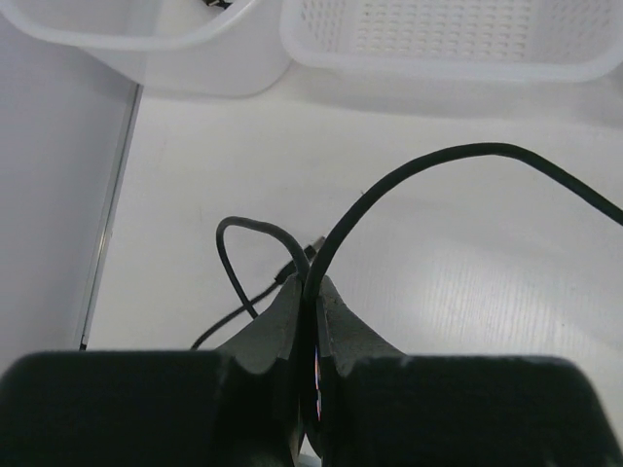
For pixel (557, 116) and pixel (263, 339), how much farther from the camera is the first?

~27.3 cm

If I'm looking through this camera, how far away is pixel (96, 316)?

~46.4 cm

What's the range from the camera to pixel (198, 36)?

~29.5 cm

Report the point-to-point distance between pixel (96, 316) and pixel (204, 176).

~21.5 cm

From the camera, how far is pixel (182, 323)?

~43.4 cm

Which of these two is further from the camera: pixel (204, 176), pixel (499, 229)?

Pixel (204, 176)

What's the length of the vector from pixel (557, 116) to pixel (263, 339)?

~40.1 cm

